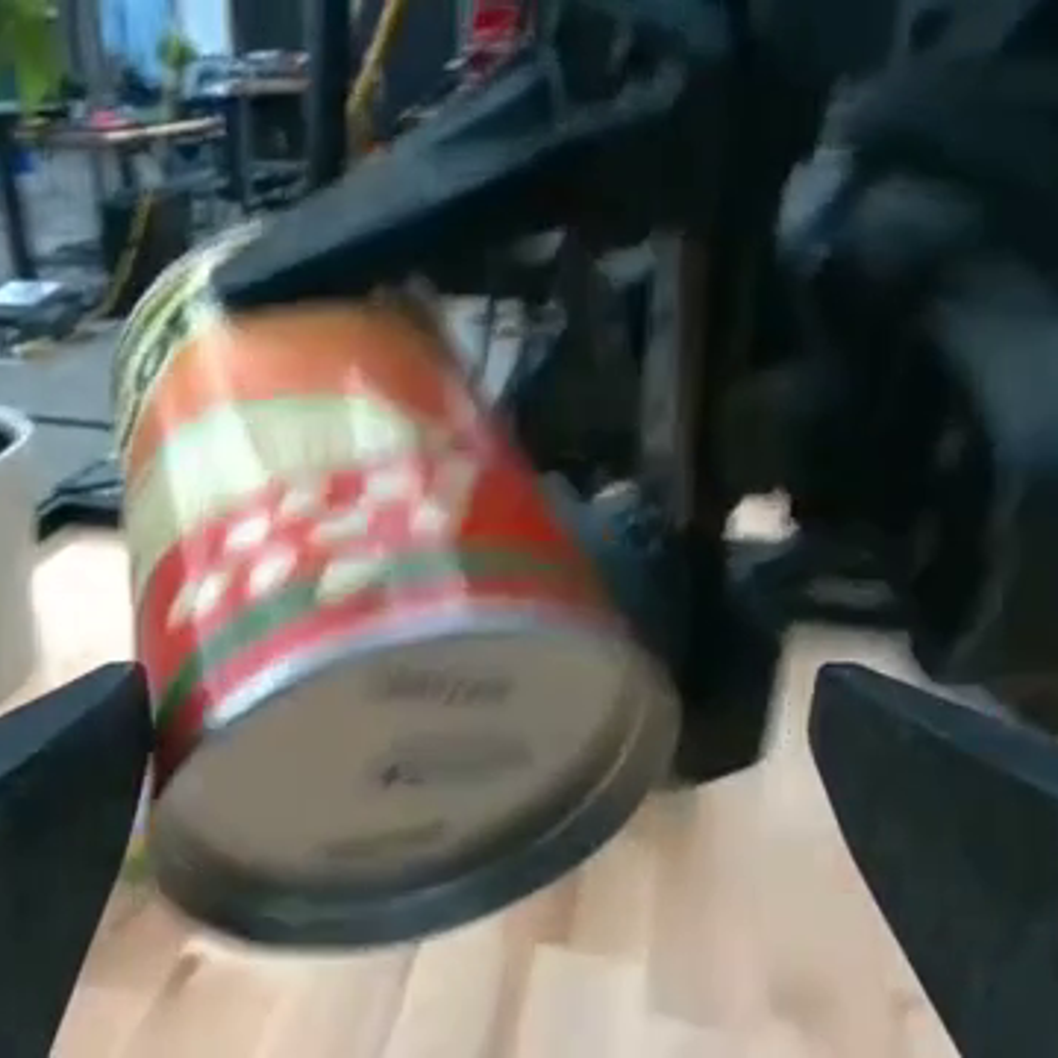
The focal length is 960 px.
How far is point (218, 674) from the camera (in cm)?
10.3
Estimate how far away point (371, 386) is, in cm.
12.9
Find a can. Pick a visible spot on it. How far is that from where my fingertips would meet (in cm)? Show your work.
Where the fingertips would meet: at (487, 704), depth ≈ 11.0 cm
Can: at (412, 695), depth ≈ 10.4 cm
Ahead = object depth - fingertip depth = 10.4 - 11.0 = -0.6 cm
Right of the fingertips ≈ -0.9 cm
Down from the fingertips ≈ -0.2 cm
Distance = sqrt(ahead^2 + right^2 + down^2) = sqrt((-0.6)^2 + (-0.9)^2 + (-0.2)^2) = 1.1 cm
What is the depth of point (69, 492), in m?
0.73
